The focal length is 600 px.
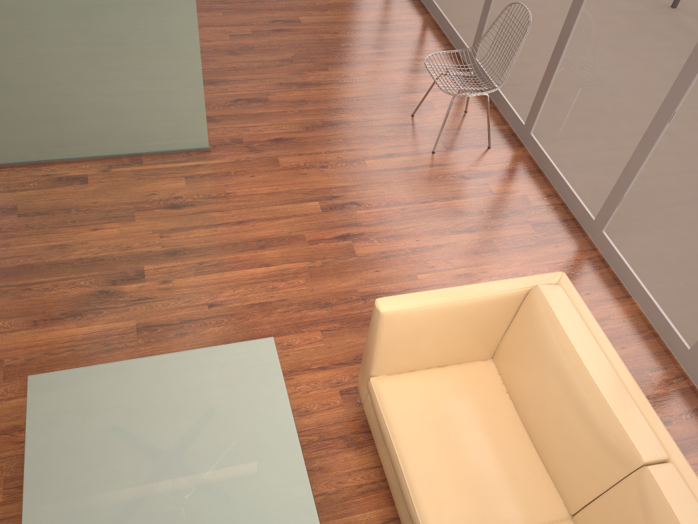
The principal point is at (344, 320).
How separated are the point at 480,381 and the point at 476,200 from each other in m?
1.78

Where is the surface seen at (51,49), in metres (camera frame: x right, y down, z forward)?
(-1.59, -1.47, 3.28)

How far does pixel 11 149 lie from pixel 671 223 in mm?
3846

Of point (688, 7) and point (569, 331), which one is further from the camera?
point (688, 7)

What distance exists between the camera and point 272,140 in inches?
165

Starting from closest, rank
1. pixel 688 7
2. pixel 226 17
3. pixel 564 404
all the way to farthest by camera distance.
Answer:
pixel 564 404 → pixel 688 7 → pixel 226 17

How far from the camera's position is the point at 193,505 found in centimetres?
202

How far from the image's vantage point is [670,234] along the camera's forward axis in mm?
3259

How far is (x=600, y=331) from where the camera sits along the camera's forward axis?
2369 millimetres

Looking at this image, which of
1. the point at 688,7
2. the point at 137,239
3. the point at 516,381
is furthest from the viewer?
the point at 137,239

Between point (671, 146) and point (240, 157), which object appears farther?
point (240, 157)

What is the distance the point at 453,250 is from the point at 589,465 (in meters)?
1.81

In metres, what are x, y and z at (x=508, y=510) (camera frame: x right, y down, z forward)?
(0.62, 0.72, 2.29)

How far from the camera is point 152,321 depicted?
3.15 metres

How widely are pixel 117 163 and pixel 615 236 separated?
3.16 m

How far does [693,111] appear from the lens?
300 centimetres

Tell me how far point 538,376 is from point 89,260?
8.05ft

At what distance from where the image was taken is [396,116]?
4.53 m

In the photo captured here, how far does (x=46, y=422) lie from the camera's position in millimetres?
2147

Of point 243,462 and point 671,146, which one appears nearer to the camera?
point 243,462

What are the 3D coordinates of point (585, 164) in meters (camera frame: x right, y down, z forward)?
(1.54, -0.99, 3.84)

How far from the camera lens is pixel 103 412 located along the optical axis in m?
2.19

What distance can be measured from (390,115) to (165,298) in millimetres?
2318
